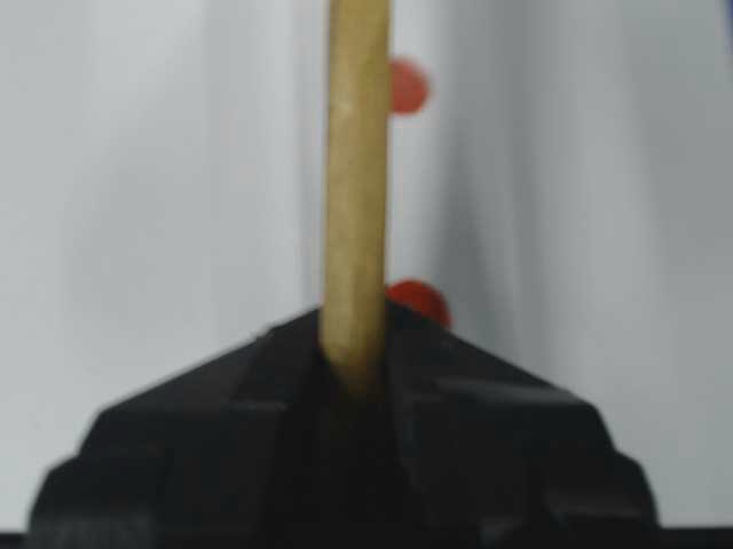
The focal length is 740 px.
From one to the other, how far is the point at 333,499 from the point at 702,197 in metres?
0.178

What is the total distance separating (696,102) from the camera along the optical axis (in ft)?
0.806

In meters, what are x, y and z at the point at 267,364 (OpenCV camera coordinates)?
(-0.012, 0.010, 0.097)

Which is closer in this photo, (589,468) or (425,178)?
(589,468)

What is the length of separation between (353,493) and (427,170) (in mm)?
123

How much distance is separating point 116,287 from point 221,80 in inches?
2.80

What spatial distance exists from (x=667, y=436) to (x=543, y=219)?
7.5 cm

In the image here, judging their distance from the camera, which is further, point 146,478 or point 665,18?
point 665,18

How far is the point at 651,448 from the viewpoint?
0.220m

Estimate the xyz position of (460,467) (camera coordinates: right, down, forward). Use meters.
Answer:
(0.009, 0.017, 0.069)

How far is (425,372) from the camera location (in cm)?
9.5

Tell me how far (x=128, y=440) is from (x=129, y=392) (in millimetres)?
144

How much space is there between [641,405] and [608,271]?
0.042m

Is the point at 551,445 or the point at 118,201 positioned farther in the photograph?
the point at 118,201

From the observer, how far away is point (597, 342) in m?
0.225

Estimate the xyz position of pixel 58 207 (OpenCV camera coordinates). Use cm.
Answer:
(-8.8, -2.3, 21.7)

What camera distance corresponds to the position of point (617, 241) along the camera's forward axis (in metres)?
0.233

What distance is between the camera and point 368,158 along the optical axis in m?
0.118

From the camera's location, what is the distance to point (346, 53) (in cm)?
11.8

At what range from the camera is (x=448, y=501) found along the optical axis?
0.217 ft

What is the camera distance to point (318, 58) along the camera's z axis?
225mm
